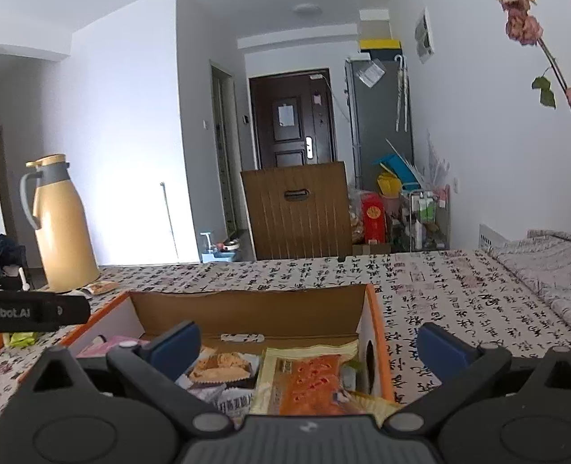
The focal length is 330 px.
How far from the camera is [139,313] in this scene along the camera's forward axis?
0.429 meters

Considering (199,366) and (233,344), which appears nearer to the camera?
(199,366)

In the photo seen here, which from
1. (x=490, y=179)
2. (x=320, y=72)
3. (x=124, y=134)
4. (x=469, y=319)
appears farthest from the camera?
(x=320, y=72)

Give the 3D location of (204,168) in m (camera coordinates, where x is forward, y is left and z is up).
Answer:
(3.180, 0.805, 0.628)

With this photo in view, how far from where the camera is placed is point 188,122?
2.830m

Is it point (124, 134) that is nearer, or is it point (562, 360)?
point (562, 360)

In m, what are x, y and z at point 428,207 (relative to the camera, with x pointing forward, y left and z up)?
(1.822, -0.830, 0.149)

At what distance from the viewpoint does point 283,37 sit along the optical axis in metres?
4.034

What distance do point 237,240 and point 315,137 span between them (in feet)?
6.647

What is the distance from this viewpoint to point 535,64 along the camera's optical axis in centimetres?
72.1

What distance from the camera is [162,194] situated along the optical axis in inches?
112.05

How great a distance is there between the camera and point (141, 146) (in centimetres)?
276.2

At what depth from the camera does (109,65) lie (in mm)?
2606

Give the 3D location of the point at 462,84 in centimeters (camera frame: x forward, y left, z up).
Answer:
(140.0, -88.1, 76.4)

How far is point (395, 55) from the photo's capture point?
269.0 cm

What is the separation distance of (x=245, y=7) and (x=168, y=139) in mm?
1847

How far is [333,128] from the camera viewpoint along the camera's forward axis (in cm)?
458.9

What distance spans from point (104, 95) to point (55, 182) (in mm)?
2705

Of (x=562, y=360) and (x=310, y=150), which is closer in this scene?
(x=562, y=360)

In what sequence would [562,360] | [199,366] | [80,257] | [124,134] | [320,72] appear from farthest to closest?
[320,72] > [124,134] > [80,257] > [199,366] > [562,360]

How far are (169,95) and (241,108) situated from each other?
1.804m

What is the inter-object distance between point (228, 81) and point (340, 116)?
164.3 cm

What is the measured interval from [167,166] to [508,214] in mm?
2603
